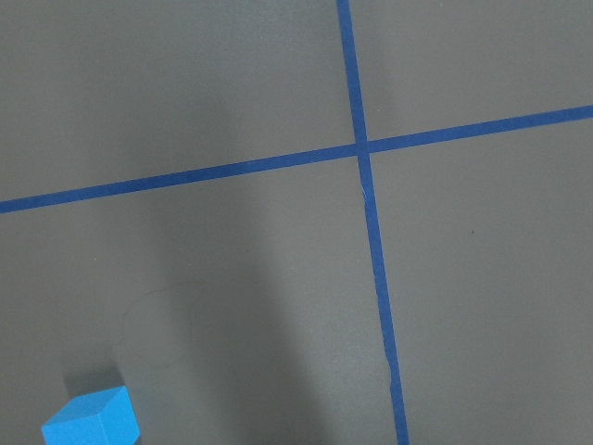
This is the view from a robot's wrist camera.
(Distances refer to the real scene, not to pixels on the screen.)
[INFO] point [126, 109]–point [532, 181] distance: 34.7 centimeters
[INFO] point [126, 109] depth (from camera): 36.2 centimeters
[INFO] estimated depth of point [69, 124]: 36.5 centimeters
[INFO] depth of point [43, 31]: 35.8 centimeters
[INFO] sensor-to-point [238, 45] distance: 35.4 centimeters
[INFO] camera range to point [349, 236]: 36.6 centimeters
